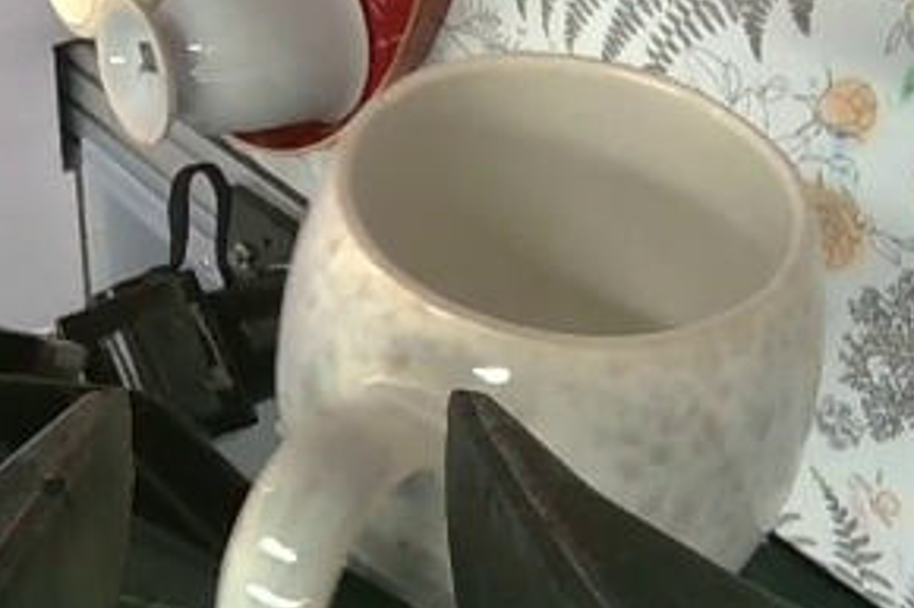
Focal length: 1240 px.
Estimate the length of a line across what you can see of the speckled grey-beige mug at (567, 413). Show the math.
Actual size: about 8.4 cm
Opposite edges: (282, 348), (795, 466)
Size in pixels = sqrt((795 - 282)^2 + (466 - 348)^2) = 526 px
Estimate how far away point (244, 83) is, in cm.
53.0
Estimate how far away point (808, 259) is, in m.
0.190
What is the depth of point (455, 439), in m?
0.136
